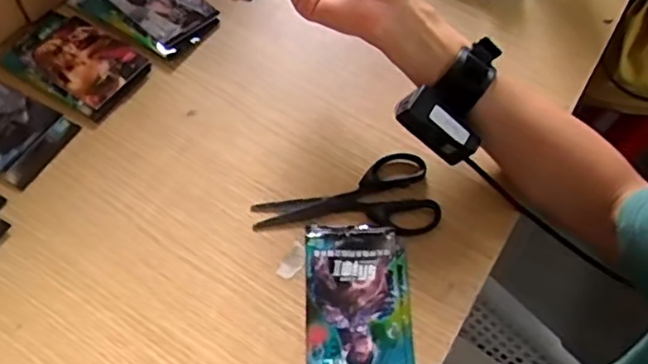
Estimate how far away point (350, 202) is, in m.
0.502
